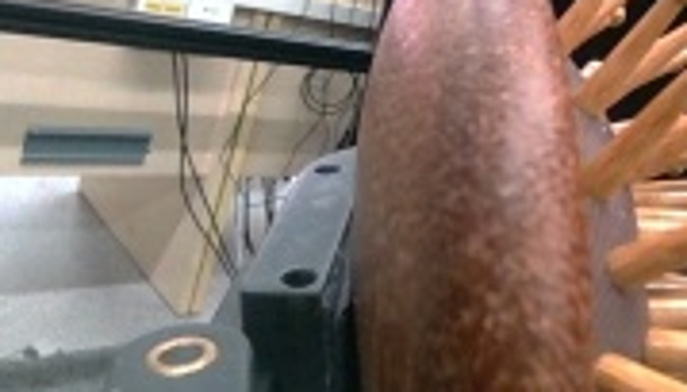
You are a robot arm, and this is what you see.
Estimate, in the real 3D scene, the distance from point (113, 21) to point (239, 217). 0.74 m.
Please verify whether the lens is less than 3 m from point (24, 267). Yes.
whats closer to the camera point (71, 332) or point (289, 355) Point (289, 355).
